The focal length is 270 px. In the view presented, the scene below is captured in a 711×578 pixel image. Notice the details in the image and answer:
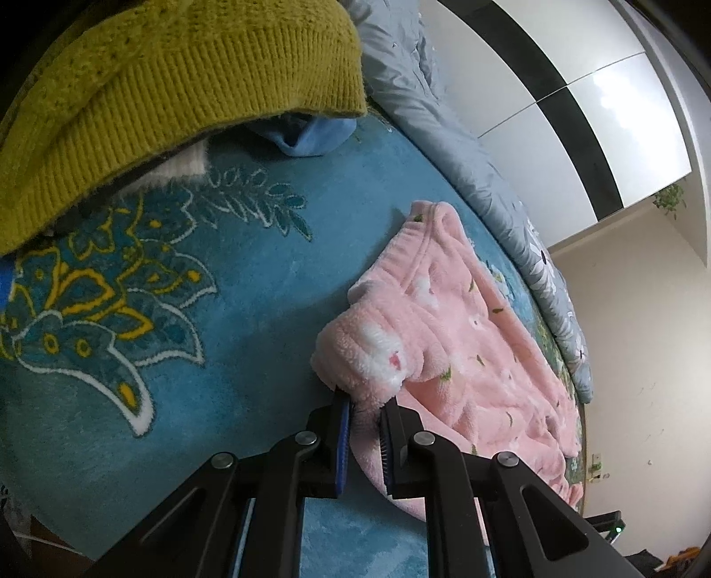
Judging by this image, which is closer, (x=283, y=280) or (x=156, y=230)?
(x=156, y=230)

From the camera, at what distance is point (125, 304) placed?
9.6cm

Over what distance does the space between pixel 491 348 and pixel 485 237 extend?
0.361 m

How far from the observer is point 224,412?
115 millimetres

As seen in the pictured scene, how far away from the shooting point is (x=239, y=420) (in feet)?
0.388

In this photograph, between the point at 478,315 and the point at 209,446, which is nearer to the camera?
the point at 209,446

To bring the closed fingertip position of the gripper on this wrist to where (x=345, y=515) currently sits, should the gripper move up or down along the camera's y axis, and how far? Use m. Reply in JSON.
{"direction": "down", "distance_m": 0.087}

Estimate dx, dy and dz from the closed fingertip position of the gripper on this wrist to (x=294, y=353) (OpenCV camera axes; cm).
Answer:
(-3.7, -1.1, 2.4)

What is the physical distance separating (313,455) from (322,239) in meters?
0.167

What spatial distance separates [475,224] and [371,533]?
57.6cm

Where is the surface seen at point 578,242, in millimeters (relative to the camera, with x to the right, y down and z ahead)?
(2891, -916, 2655)

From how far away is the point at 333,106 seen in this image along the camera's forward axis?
16.5 centimetres

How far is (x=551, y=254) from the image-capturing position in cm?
297.2

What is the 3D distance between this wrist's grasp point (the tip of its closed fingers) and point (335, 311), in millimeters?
69

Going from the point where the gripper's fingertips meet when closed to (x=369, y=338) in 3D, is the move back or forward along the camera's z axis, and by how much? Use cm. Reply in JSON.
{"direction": "back", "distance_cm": 2.2}

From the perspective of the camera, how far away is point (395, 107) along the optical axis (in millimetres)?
432

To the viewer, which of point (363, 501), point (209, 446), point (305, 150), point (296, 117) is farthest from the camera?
point (305, 150)

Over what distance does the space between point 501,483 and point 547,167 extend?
2.032 m

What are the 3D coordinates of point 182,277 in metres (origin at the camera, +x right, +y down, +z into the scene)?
(-0.094, -0.019, 0.123)

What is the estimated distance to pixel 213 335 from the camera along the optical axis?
12.5 centimetres

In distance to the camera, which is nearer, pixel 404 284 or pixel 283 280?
pixel 283 280

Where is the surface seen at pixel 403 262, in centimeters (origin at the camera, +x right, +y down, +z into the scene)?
(3.7, -4.2, 22.5)

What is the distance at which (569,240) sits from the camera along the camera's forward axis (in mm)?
2708

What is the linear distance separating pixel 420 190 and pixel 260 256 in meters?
0.329

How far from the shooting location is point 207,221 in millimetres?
143

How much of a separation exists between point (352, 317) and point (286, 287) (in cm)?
7.1

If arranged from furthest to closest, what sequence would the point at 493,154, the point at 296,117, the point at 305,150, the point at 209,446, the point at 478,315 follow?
the point at 493,154, the point at 478,315, the point at 305,150, the point at 296,117, the point at 209,446
